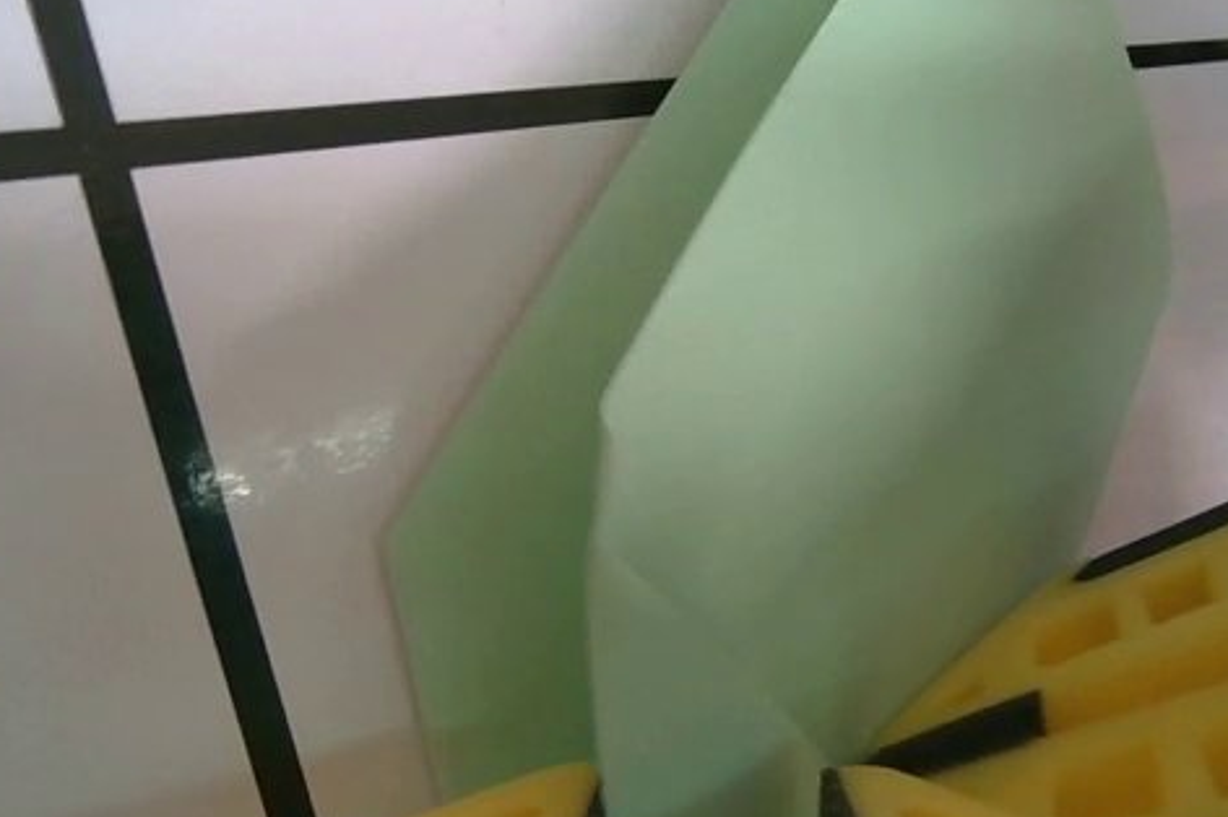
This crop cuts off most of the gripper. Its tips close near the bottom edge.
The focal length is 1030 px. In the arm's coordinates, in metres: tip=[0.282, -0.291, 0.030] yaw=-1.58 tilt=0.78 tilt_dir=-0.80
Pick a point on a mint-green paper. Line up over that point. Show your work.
Mint-green paper: at (490, 537)
Going straight down, the gripper lands at: (607, 763)
Error right in the picture ≈ -0.014 m
Error up in the picture ≈ 0.025 m
Picture right, in the arm's axes = (cos(yaw), sin(yaw)) = (cos(-1.58), sin(-1.58)) = (-0.009, -1.000)
Picture up, in the arm's axes = (-sin(yaw), cos(yaw)) = (1.000, -0.009)
Move = error right × picture right + error up × picture up = -0.014 × (-0.009, -1.000) + 0.025 × (1.000, -0.009) = (0.025, 0.014) m
Target = tip + move = (0.282, -0.291) + (0.025, 0.014) = (0.307, -0.277) m
Length of the move = √(0.025² + 0.014²) = 0.029 m
Lined up before moving (within 0.02 m)? 0.029 ≥ 0.02, so no
